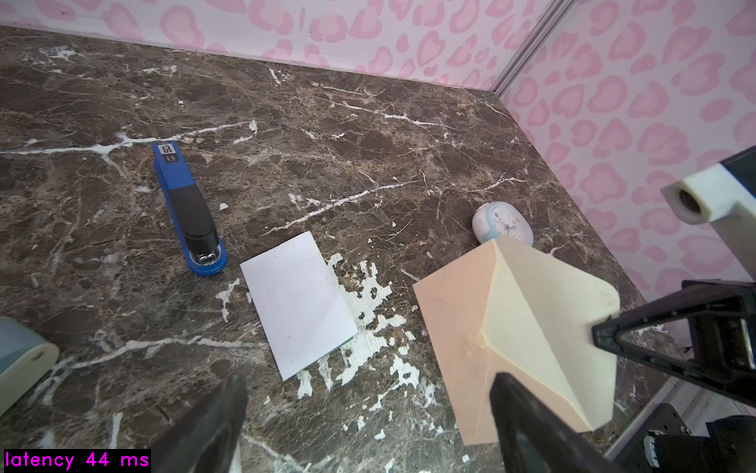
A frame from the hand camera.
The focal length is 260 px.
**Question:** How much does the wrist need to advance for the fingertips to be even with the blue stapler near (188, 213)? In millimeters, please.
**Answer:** about 169 mm

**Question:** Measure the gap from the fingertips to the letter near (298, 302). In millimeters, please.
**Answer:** about 207 mm

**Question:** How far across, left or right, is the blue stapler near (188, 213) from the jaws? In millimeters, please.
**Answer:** left by 163 mm

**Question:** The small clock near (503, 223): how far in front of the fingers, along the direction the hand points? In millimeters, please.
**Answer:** about 341 mm

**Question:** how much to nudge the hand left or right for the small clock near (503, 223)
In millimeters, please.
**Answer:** right by 232 mm

